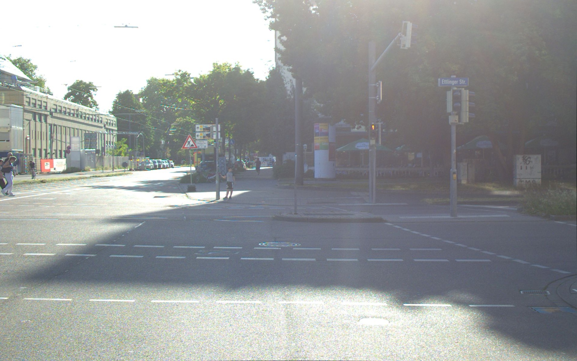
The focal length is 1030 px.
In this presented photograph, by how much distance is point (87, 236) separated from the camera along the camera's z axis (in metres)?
20.0

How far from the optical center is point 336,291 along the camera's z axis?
12.7 m

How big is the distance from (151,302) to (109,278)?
222cm

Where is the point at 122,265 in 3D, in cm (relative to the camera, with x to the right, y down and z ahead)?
(-243, 130, 1520)

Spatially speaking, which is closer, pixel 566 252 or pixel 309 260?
pixel 309 260

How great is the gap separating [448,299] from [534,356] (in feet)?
11.7

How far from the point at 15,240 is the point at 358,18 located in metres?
31.6

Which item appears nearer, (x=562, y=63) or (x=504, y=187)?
(x=562, y=63)

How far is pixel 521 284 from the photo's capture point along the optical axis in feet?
45.0

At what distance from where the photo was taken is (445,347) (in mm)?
8937

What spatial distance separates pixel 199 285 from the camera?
13019mm

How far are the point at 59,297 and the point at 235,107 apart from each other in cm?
6549

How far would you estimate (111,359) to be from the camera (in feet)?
26.8

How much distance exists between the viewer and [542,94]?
4583 cm

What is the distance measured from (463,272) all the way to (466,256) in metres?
2.29

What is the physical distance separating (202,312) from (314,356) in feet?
8.27

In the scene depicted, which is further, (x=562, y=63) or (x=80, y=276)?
(x=562, y=63)

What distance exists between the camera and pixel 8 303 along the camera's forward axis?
11122 millimetres

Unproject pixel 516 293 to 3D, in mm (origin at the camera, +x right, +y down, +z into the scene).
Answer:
(2837, 1428, 12687)

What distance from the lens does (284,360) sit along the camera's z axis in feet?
26.9

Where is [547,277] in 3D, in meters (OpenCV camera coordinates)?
(3.64, 1.39, 14.36)

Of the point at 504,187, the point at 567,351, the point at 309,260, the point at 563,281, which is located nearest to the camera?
the point at 567,351

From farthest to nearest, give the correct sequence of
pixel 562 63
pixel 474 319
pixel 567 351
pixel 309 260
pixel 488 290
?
1. pixel 562 63
2. pixel 309 260
3. pixel 488 290
4. pixel 474 319
5. pixel 567 351
